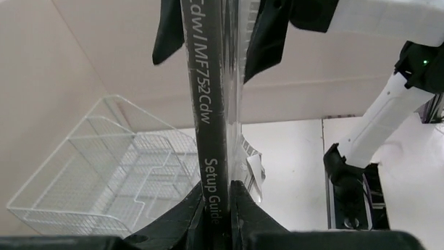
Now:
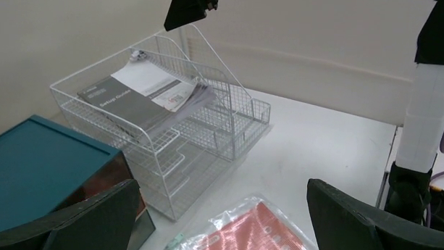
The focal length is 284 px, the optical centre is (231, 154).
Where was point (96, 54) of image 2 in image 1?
[38, 157]
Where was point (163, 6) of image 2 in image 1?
[84, 87]
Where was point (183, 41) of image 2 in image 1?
[113, 109]
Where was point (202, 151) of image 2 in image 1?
[168, 204]
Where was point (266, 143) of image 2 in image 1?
hidden
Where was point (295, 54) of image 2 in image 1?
hidden
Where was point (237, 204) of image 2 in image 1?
hidden
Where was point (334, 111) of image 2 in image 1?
[268, 123]
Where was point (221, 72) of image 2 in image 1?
[159, 123]
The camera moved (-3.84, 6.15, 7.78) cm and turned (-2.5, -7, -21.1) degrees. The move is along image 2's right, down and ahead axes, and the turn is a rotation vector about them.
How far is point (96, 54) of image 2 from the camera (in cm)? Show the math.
In image 1: (38, 157)
Lens distortion: small
Without the rotation = (38, 157) rotated by (2.5, 7, 21.1) degrees = (96, 86)
Disparity in y = 86 - 54 = 32 px
Pixels from centre = 86 - 154 = -68 px
Depth = (focal length * move down - pixels from centre * move ahead) / disparity = (284 * 6.15 - (-68) * 7.78) / 32 = (1746.6 - (-529.04)) / 32 = 2275.64 / 32 = 71.1 cm
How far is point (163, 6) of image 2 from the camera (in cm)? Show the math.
In image 1: (84, 87)
Lens distortion: small
Without the rotation = (84, 87) rotated by (2.5, 7, 21.1) degrees = (157, 37)
Disparity in y = 37 - 6 = 31 px
Pixels from centre = 37 - 154 = -117 px
Depth = (focal length * move down - pixels from centre * move ahead) / disparity = (284 * 6.15 - (-117) * 7.78) / 31 = (1746.6 - (-910.26)) / 31 = 2656.86 / 31 = 85.7 cm
